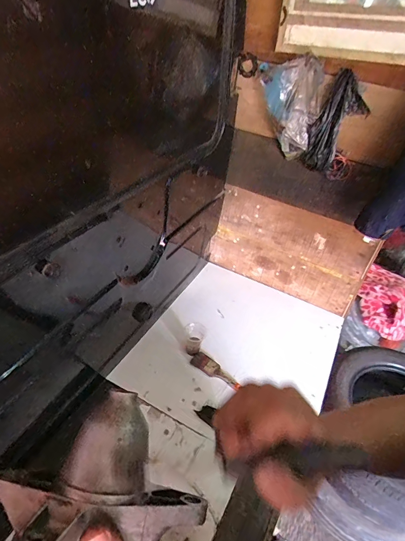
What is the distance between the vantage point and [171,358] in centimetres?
100.2

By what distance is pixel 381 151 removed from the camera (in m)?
0.811

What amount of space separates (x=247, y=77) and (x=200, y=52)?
0.146 m

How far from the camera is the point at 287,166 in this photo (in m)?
1.001

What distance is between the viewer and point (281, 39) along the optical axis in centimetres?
86.2

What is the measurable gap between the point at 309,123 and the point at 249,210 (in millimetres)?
348

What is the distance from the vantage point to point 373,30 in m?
0.795

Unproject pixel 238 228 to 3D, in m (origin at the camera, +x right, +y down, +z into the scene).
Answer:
(0.131, -0.151, 1.208)

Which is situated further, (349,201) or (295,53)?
(349,201)

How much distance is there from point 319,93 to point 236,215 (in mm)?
455

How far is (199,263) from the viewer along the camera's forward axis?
52.11 inches

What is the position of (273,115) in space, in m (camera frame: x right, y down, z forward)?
(0.200, -0.438, 0.944)

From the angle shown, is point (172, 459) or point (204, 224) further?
point (204, 224)

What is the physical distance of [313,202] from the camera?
3.576ft

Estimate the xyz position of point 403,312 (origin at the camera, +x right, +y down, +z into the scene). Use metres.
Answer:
(1.061, 0.223, 1.763)

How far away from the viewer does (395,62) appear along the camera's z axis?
2.607ft

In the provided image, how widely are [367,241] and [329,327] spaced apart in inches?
13.06

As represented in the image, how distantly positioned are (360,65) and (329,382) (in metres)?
1.030

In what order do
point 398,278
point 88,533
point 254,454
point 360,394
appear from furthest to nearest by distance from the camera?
point 398,278, point 360,394, point 254,454, point 88,533

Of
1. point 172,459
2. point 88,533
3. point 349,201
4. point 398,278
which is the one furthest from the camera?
point 398,278

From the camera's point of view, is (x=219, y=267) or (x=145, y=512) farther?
(x=219, y=267)

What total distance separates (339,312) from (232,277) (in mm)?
413

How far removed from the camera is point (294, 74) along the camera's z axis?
84.2cm
